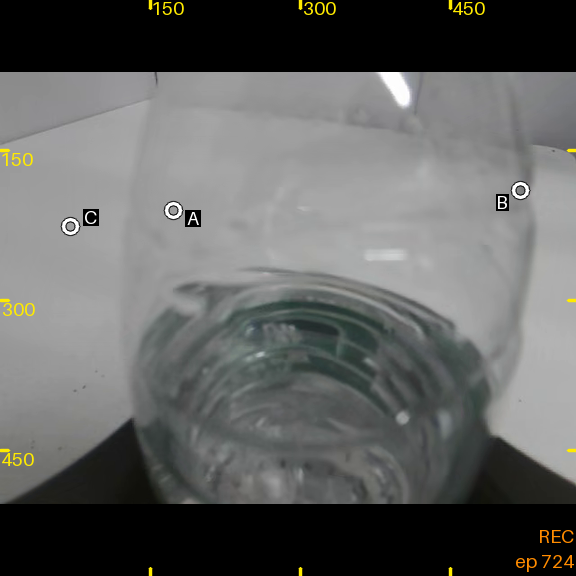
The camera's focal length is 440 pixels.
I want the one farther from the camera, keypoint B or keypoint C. Keypoint B is the farther one.
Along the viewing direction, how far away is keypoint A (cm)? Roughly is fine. 33 cm from the camera.
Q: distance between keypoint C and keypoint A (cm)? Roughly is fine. 7 cm
